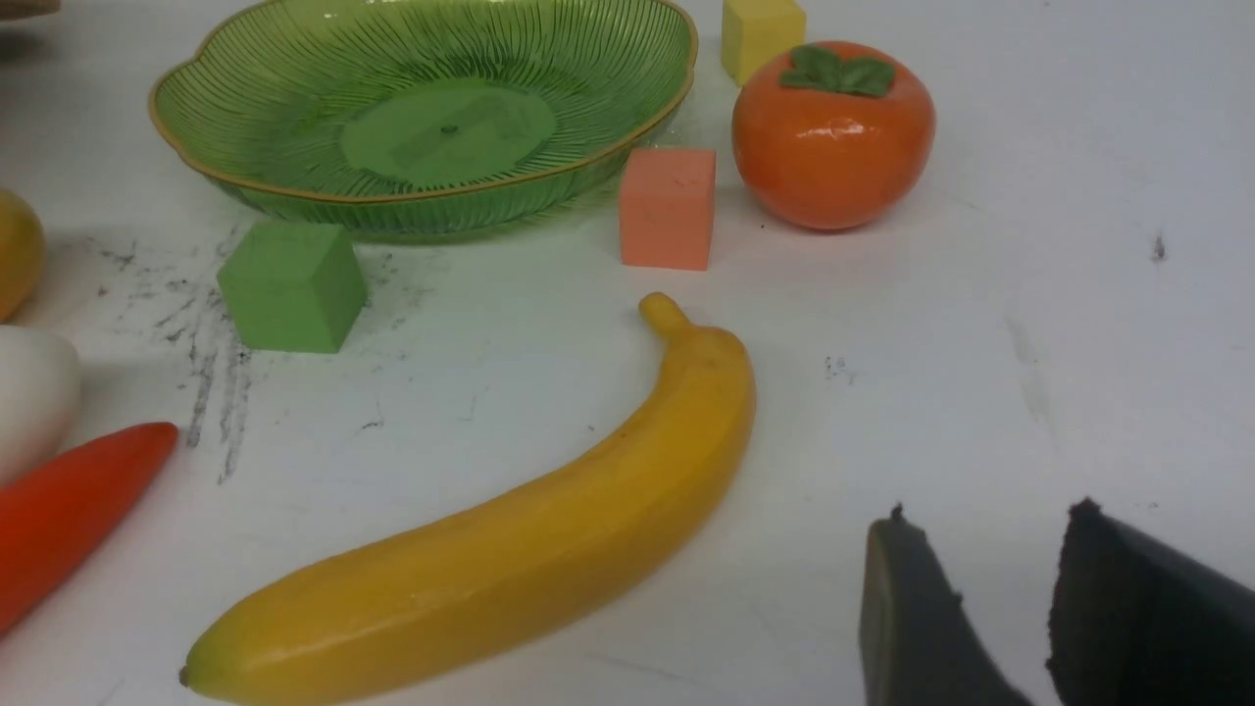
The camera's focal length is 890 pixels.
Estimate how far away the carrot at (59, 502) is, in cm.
24.9
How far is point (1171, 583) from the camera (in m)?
0.09
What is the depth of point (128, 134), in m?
0.46
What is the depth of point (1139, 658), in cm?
9.6
